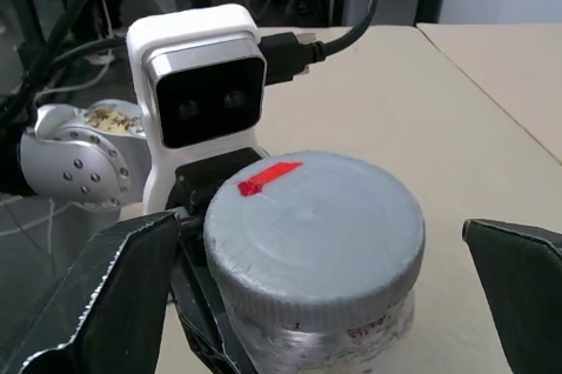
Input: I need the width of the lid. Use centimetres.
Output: Approximately 4.9 cm
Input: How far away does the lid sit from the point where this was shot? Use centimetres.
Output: Approximately 10.4 cm
